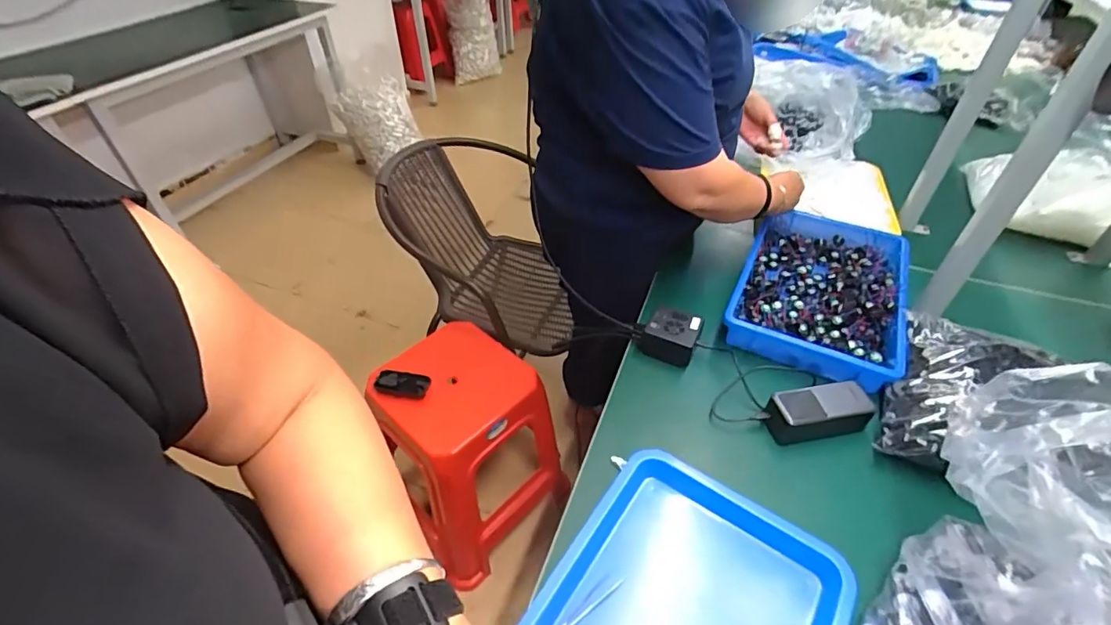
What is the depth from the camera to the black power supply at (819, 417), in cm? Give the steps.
Edge pixels: (764, 421), (874, 402)
Actual span across the view ≈ 14.9 cm
Span in pixels = √((874 - 764)² + (421 - 402)²) = 112 px
Focal length ≈ 510 px
Depth = focal length · actual span / span in pixels = 510 · 14.9 / 112 = 67.8 cm
